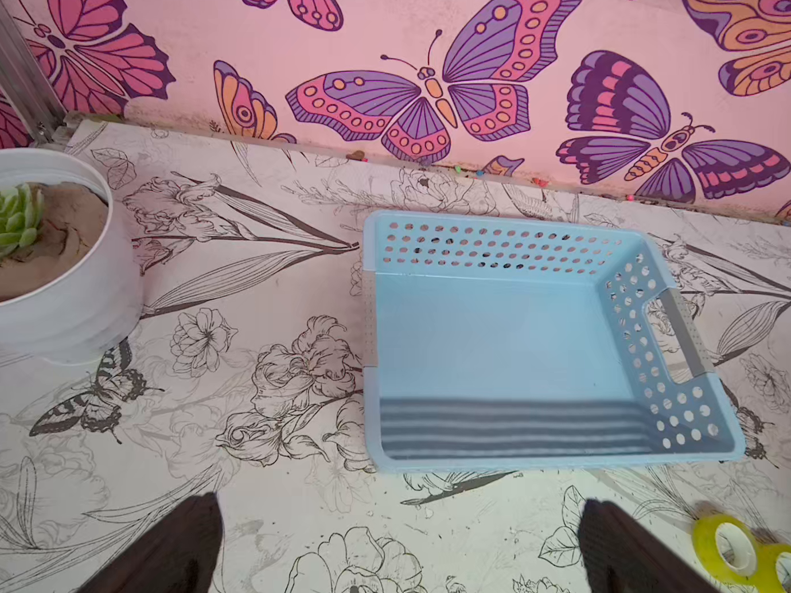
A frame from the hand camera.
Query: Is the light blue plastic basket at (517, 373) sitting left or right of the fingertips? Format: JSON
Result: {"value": "right"}
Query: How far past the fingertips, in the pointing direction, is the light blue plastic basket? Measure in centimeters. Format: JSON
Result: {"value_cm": 24.8}
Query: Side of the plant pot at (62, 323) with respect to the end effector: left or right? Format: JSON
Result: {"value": "left"}
